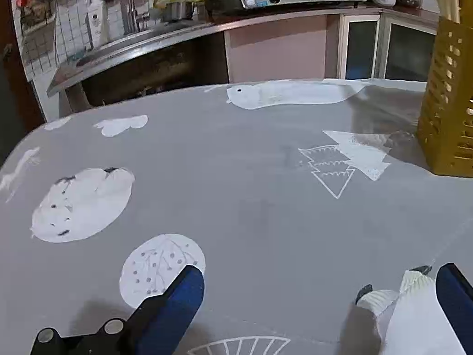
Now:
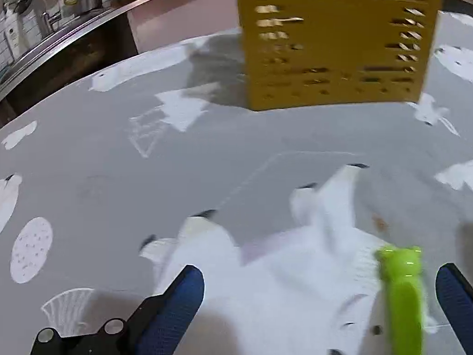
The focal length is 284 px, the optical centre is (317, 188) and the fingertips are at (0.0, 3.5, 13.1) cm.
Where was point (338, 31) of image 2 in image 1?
out of view
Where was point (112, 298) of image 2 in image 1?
[315, 349]
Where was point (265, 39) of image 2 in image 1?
[468, 114]
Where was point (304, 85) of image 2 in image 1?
out of view
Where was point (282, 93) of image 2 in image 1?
[464, 163]
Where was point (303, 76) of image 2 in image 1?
out of view
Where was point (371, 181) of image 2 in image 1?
out of view
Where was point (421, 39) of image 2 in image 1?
out of view
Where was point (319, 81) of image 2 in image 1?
out of view
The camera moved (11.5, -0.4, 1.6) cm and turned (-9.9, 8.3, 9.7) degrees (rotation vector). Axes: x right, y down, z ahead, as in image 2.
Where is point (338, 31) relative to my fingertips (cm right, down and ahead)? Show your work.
Same point in image 1: out of view, so can't triangulate
Depth: about 18.4 cm
Right of the camera: about 1.5 cm
Down from the camera: about -11.4 cm
Offset = (right, down, depth) - fingertips = (1.5, -11.4, 18.4) - (0.0, 3.5, 13.1) = (1.5, -14.9, 5.3) cm
Is that point where the fingertips would close? no
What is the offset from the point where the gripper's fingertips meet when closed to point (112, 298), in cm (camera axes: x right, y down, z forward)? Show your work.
Same point in image 1: (315, 349)
Lens distortion: too large to triangulate
Depth: about 12.4 cm
Right of the camera: about -11.9 cm
Down from the camera: about 6.4 cm
Offset = (right, down, depth) - fingertips = (-11.9, 6.4, 12.4) - (0.0, 3.5, 13.1) = (-11.9, 2.9, -0.7) cm
Is that point where the fingertips would close? no
